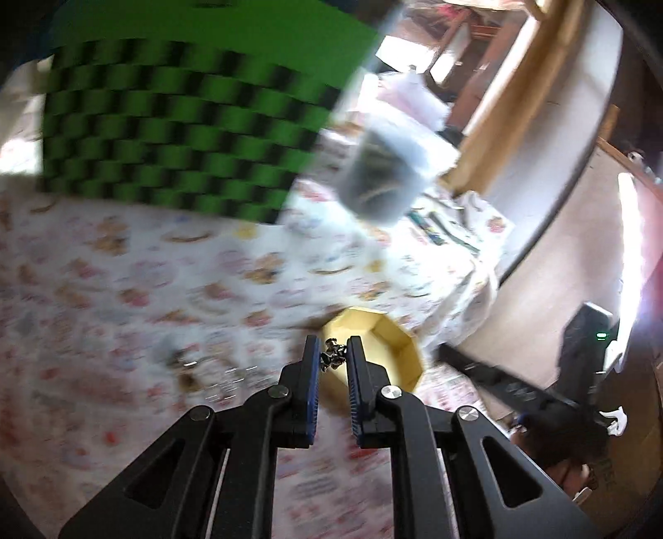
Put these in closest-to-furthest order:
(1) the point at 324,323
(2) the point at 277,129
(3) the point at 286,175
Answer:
(2) the point at 277,129
(3) the point at 286,175
(1) the point at 324,323

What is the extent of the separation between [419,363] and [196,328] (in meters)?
0.237

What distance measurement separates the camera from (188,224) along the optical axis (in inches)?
5.97

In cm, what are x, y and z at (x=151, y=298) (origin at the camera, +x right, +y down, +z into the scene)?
(-15.9, 1.9, 18.7)

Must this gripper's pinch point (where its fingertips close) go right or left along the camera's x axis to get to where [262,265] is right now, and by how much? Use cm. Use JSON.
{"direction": "left", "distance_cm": 5.4}

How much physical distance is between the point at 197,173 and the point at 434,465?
152mm

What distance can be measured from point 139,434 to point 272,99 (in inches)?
9.25

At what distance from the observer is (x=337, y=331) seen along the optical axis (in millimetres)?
302

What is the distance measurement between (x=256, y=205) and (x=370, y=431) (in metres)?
0.127

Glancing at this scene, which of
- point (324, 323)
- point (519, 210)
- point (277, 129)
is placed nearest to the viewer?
point (277, 129)

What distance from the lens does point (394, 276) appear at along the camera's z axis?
0.262m

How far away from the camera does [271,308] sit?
0.803ft

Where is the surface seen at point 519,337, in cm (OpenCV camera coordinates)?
(31.4, 10.1, 32.7)

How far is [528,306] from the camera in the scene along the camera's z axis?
32.2 cm

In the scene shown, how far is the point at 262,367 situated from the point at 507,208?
0.460 m

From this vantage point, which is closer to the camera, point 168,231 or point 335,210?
point 168,231

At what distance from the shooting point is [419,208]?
34.1 cm

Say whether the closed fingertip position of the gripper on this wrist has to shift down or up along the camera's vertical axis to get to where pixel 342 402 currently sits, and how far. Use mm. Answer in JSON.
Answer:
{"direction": "down", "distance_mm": 89}

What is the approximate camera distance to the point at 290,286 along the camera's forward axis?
231 millimetres

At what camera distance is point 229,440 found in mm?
65

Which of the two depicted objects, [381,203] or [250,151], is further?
[381,203]

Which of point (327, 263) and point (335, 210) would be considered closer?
point (335, 210)

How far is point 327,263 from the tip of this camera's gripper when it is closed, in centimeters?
10.5

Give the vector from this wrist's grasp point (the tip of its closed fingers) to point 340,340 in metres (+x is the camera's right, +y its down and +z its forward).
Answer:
(0.013, 0.041, 0.164)

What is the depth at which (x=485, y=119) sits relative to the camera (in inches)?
12.60

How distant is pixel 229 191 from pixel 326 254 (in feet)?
0.353

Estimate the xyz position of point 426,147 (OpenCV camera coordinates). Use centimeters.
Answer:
(7.8, -10.5, 17.7)
